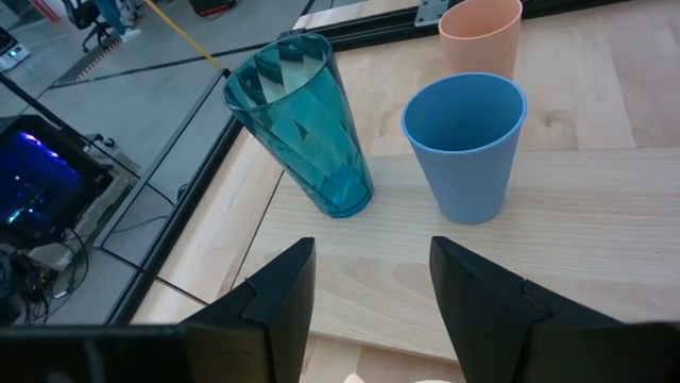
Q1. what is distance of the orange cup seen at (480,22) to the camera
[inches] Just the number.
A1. 14.6

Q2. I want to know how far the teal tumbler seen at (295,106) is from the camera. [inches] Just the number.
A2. 9.2

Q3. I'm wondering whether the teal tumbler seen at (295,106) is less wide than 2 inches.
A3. no

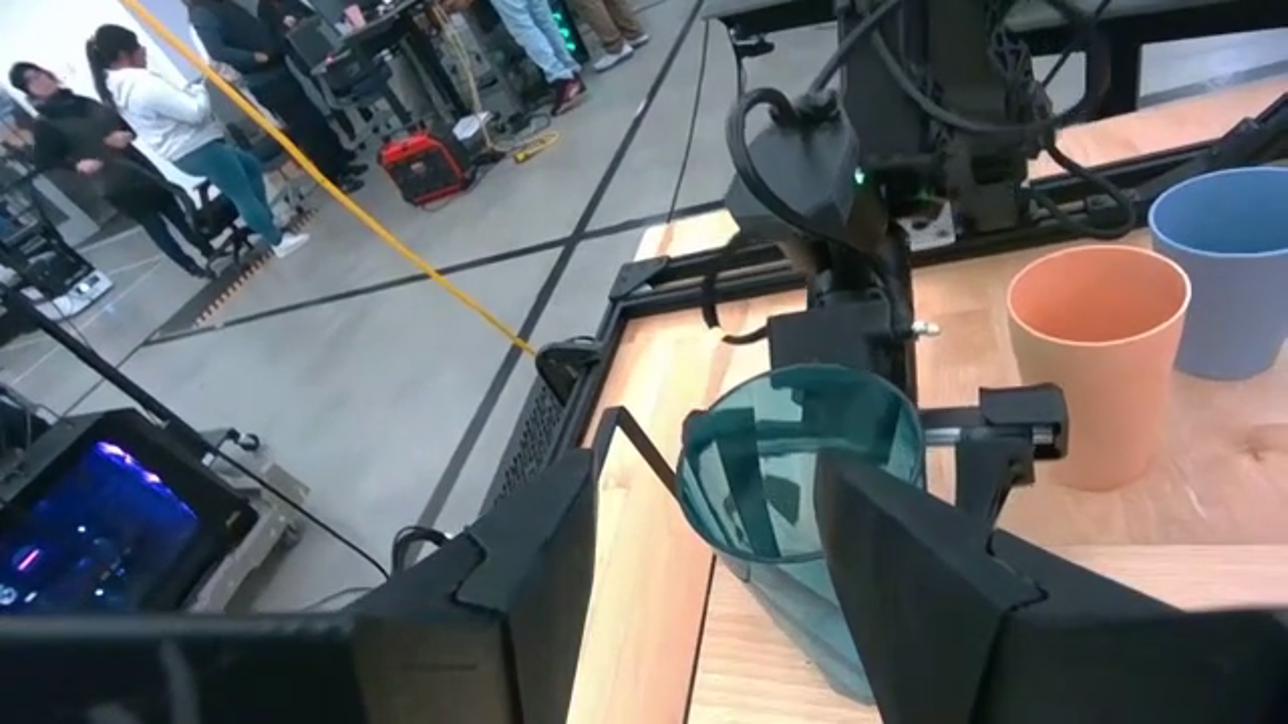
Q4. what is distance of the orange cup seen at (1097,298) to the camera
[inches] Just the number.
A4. 14.5

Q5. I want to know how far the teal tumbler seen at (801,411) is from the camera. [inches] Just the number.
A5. 10.5

